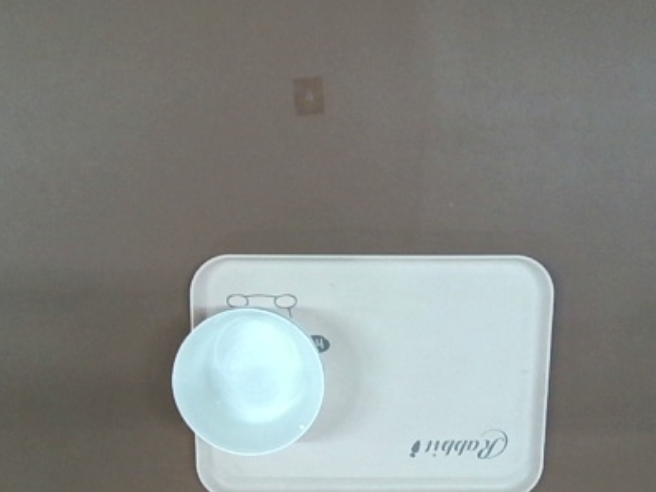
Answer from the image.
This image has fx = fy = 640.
Q: Would the white cup make it through a 0.22 metres-wide passage? True or false?
A: true
Q: Roughly how far is the white cup at column 248, row 380 from the cream tray at column 445, row 349 in the actual scene? Measure in metres.
A: approx. 0.17 metres
